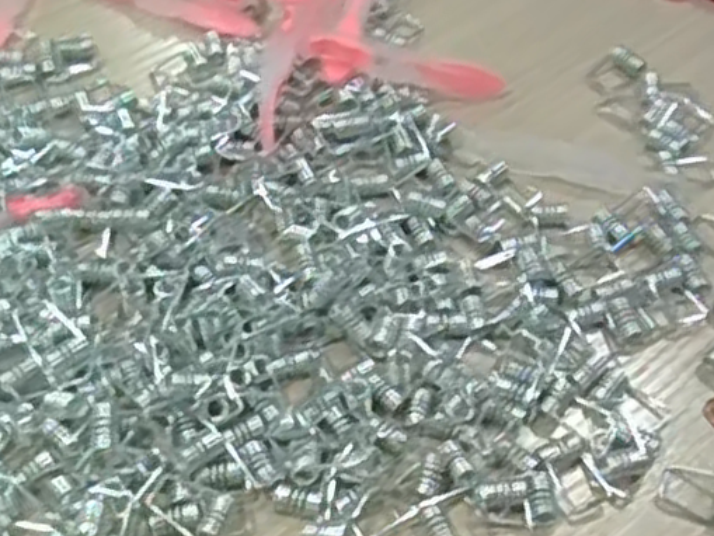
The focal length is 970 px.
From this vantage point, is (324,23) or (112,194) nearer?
(112,194)

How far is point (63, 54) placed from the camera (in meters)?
0.381

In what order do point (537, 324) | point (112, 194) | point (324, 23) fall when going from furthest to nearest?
point (324, 23)
point (112, 194)
point (537, 324)

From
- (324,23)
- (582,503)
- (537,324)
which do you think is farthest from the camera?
(324,23)

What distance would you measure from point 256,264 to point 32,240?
74mm

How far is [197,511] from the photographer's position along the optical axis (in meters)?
0.263

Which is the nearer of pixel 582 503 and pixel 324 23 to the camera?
pixel 582 503

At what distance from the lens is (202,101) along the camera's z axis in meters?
0.361

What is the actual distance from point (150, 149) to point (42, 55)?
7.0 centimetres

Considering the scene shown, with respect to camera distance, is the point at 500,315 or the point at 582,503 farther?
the point at 500,315

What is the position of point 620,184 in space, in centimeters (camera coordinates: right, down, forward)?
(9.3, -2.9, 33.8)

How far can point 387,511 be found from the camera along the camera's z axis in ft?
0.880

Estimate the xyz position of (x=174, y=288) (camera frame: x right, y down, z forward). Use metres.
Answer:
(-0.057, 0.006, 0.303)

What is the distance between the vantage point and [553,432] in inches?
10.98

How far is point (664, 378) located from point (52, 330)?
7.36 inches

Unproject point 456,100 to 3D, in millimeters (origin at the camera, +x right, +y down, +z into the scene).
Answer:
(38, -63, 366)

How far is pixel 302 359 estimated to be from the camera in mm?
294

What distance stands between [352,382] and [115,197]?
0.110 meters

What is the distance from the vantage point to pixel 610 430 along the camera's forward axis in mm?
278

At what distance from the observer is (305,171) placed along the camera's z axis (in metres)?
0.342

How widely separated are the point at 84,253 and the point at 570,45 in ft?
0.695

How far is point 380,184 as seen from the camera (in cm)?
33.8

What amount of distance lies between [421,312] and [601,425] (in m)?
0.065
